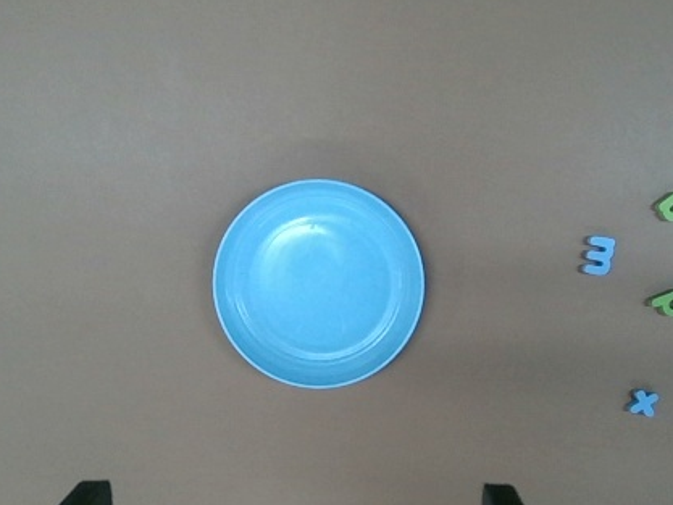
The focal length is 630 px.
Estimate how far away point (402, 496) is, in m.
0.64
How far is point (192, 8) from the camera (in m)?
0.58
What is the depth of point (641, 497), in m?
0.64
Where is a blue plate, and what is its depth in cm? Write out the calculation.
Position in the image: (318, 284)
Edge pixels: (212, 283), (425, 283)
Apparent size = 425 - 212 = 213 px
Actual size ~ 20.2 cm
Distance from the camera = focal length * actual size / apparent size = 630 * 20.2 / 213 = 59.7 cm
